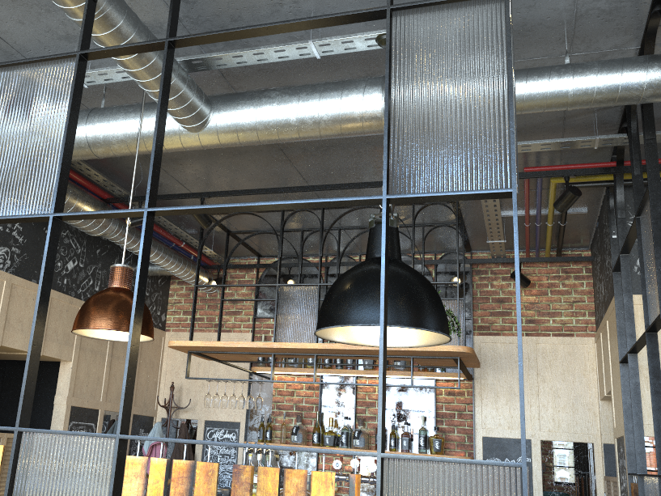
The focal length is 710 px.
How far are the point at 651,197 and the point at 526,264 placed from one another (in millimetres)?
3388

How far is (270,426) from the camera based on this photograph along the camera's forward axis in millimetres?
6773

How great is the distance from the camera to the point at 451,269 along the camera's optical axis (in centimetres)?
688

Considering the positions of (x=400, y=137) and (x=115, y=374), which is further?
(x=115, y=374)

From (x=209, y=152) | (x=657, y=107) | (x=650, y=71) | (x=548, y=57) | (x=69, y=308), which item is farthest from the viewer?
(x=69, y=308)

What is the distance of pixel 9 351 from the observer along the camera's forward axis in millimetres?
5347

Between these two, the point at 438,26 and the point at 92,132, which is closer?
the point at 438,26

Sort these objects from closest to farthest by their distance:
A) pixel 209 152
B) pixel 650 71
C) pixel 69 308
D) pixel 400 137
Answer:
pixel 400 137 < pixel 650 71 < pixel 209 152 < pixel 69 308

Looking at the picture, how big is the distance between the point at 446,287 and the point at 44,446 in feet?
17.1

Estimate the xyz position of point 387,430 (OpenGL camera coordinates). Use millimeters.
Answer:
(511, -1655, -6621)

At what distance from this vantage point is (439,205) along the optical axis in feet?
18.6

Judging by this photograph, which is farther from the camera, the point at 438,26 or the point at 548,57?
the point at 548,57

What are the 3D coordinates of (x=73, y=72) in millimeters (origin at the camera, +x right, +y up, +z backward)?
(-887, 606, -2373)

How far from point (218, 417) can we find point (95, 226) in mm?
2683

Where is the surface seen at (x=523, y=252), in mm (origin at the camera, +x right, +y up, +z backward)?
(1757, -34, -6768)

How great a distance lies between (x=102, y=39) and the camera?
2.75 m

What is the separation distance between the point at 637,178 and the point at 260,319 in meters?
4.21

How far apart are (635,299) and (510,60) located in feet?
10.8

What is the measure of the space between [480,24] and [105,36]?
1.50 meters

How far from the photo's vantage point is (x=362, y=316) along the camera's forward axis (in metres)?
2.60

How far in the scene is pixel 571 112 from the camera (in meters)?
4.12

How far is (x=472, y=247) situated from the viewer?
6750 mm

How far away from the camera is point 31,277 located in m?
5.36
